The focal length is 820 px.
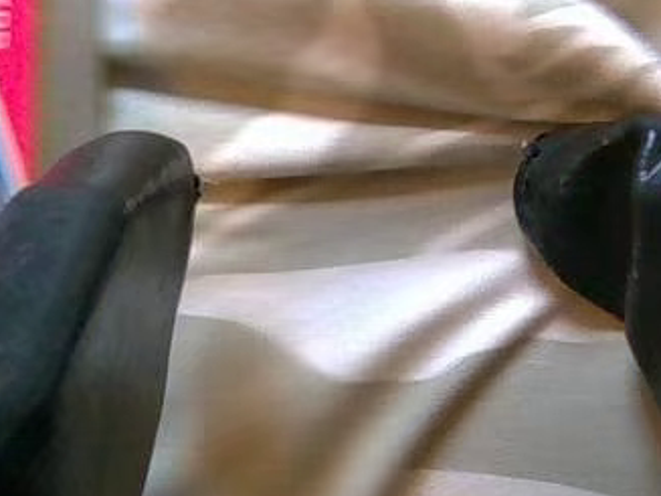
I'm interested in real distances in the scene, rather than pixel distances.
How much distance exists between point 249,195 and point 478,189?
0.032m

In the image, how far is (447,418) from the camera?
105 mm

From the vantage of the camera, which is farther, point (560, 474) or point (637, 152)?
point (560, 474)

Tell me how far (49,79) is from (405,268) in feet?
0.173

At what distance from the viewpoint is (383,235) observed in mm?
110

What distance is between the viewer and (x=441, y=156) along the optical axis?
104mm

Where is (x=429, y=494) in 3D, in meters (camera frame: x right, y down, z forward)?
(0.013, 0.032, 0.106)

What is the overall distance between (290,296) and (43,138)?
0.038 metres

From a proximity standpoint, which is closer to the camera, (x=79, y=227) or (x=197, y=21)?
(x=79, y=227)

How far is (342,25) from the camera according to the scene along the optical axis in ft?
0.339

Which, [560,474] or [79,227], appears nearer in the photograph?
[79,227]

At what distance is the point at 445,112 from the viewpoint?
10.5 centimetres

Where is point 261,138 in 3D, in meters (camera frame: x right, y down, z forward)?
(-0.009, -0.015, 0.111)

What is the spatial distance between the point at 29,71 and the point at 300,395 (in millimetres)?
55

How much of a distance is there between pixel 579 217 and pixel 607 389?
25 millimetres

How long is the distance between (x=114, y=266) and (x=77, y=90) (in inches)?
2.09

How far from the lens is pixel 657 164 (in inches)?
2.98

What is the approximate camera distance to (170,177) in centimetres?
8.9

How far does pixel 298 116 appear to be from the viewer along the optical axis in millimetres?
109

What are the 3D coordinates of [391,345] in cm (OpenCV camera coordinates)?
(0.8, 1.3, 10.7)

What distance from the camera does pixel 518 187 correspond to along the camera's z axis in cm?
9.9
